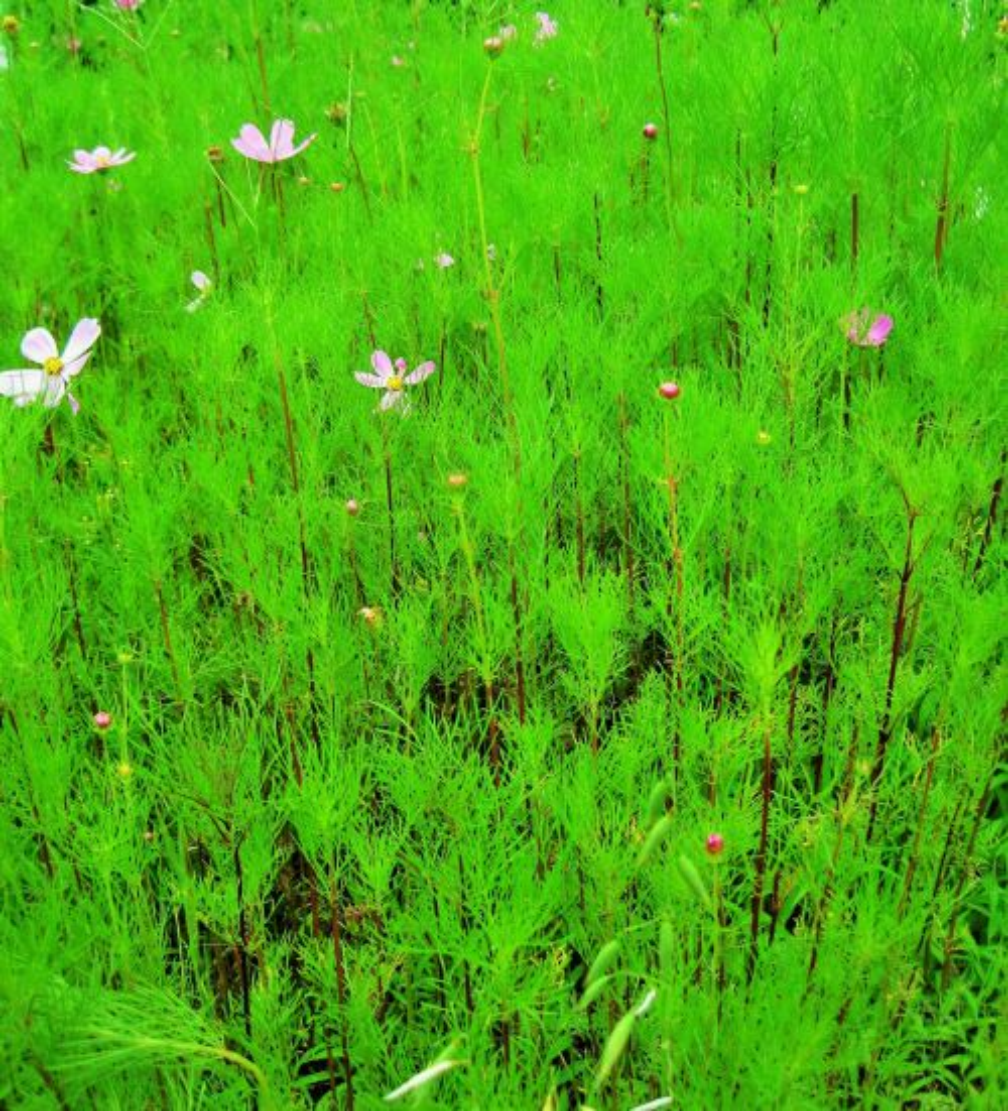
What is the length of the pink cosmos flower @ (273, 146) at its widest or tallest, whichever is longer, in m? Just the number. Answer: 0.07
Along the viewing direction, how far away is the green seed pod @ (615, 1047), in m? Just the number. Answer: 0.88
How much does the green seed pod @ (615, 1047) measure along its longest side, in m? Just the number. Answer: 0.04
